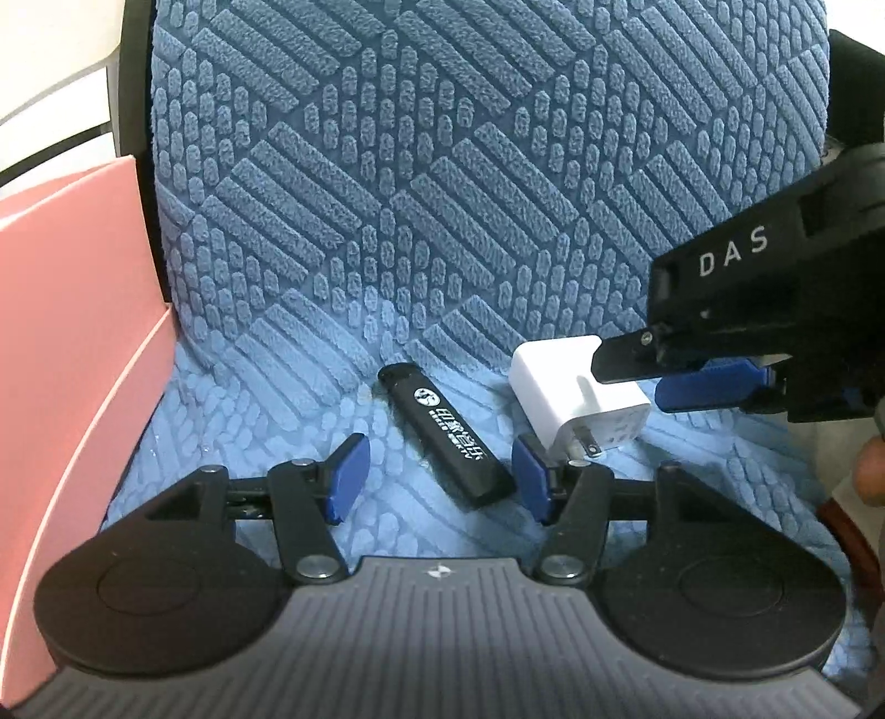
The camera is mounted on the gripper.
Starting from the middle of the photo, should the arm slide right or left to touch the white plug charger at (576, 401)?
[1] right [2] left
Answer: [1]
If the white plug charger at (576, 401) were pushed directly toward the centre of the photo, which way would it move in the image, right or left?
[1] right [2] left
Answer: [2]
